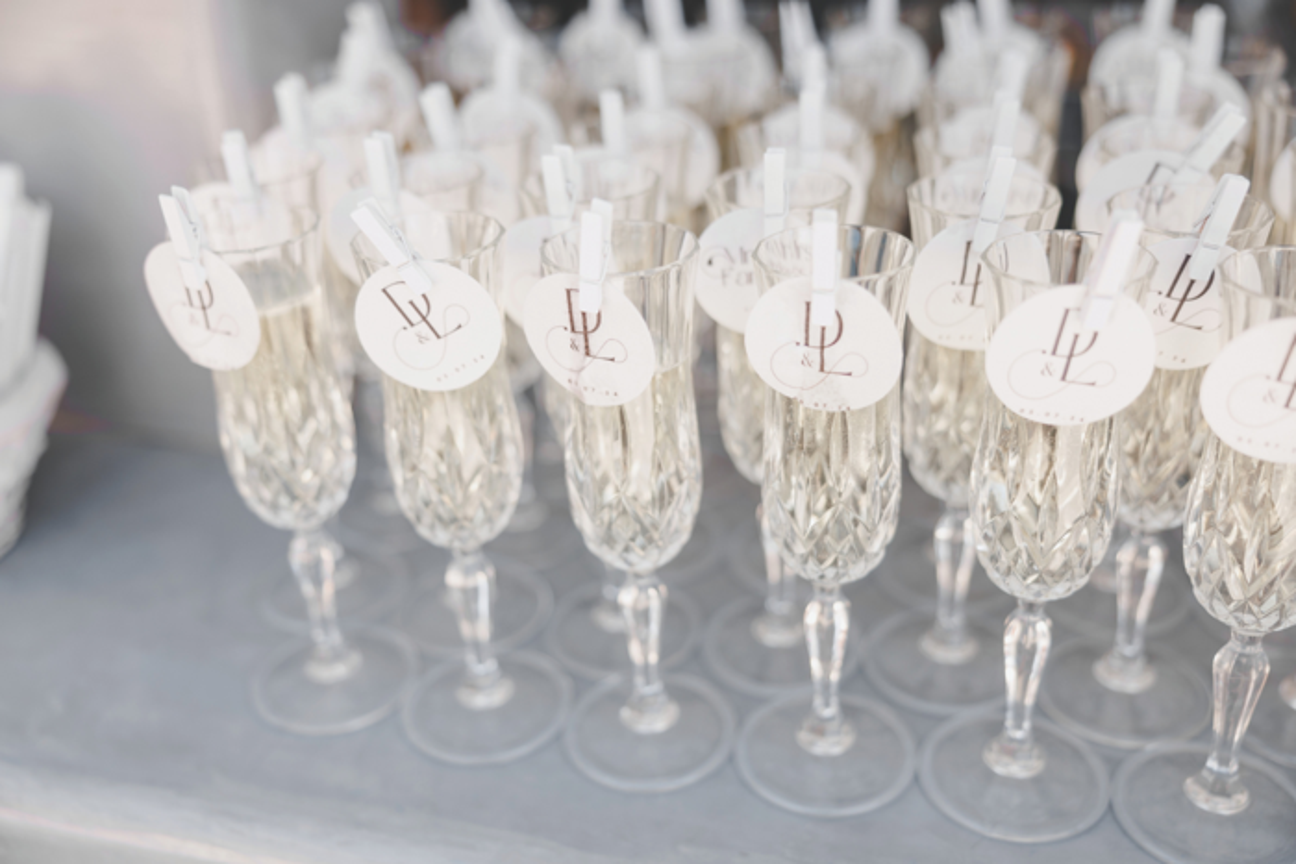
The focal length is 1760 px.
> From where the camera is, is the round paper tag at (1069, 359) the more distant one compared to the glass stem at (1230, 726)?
no
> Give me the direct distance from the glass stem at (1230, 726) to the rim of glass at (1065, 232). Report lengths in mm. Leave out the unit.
170
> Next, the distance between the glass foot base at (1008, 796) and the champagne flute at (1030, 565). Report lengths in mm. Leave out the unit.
96
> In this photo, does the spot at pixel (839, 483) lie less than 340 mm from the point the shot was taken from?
no
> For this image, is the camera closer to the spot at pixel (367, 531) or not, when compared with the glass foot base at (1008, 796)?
no
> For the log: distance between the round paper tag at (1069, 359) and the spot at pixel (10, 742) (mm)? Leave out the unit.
392
